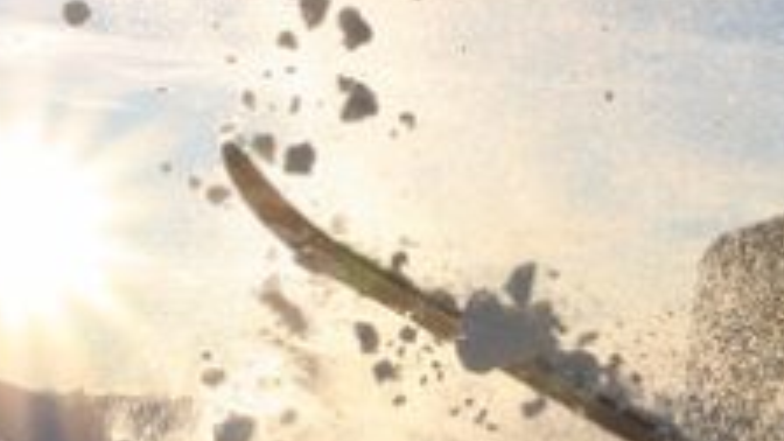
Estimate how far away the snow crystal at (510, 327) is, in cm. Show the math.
Edge pixels: (456, 336), (555, 336)
Physical size ~ 29.5 cm
Size in pixels = 555 - 456 = 99 px
Focal length ~ 1490 px
Depth = focal length * physical size / size in pixels = 1490 * 29.5 / 99 = 444.0 cm
